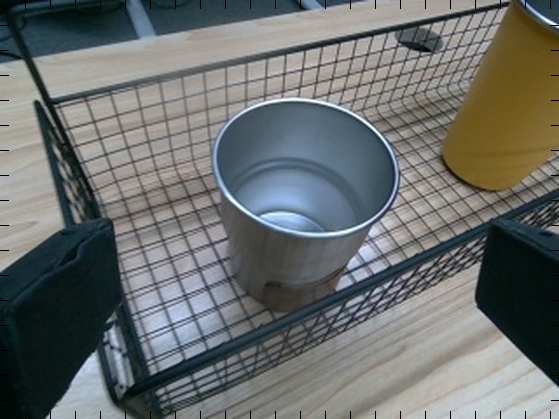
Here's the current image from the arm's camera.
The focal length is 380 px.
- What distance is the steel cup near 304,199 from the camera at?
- Maybe 23.3 cm.
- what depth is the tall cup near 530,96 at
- Looks like 21.1 cm.
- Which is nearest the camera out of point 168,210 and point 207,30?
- Point 168,210 is closest.
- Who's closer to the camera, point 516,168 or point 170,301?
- Point 170,301 is in front.
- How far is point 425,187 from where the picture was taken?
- Estimated at 27.1 cm.
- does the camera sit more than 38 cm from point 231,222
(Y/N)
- N
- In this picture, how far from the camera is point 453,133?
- About 27.2 cm.
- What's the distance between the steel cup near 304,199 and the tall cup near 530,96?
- Straight line: 13.4 cm.
